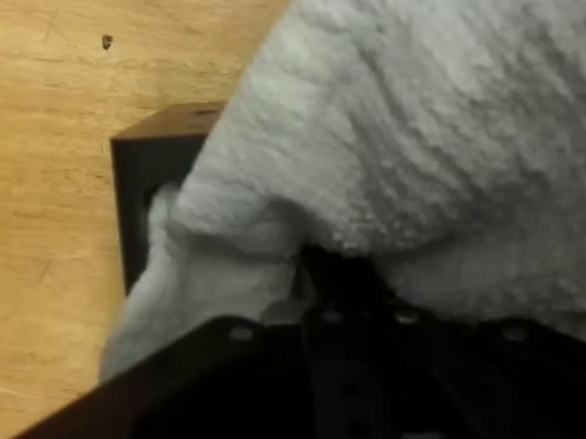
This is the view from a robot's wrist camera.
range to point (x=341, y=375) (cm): 10.3
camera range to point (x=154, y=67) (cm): 25.8
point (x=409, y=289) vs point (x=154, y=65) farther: point (x=154, y=65)
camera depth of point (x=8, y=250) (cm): 26.9
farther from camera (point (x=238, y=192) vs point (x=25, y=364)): point (x=25, y=364)
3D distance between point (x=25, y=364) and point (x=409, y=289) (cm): 20.6
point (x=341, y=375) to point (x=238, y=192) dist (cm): 4.6
